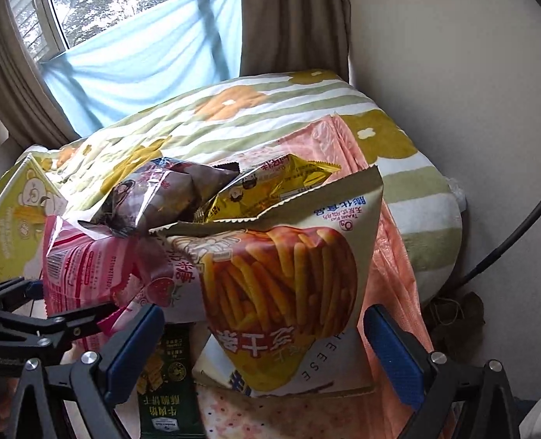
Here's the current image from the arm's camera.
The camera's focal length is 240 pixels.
Of point (216,373) and point (251,352), the more remote from the camera is point (216,373).
In camera coordinates, point (158,315) has a depth of 9.9 cm.
Of point (214,155) and point (204,395), the one in front from the camera's view is point (204,395).
Between point (175,82) and point (87,184), the nearer to the camera turns out to be point (87,184).
